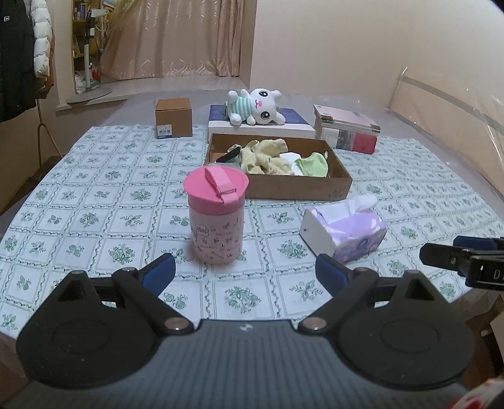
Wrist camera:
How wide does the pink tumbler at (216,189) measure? 8 cm
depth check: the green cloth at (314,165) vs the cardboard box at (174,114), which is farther the cardboard box
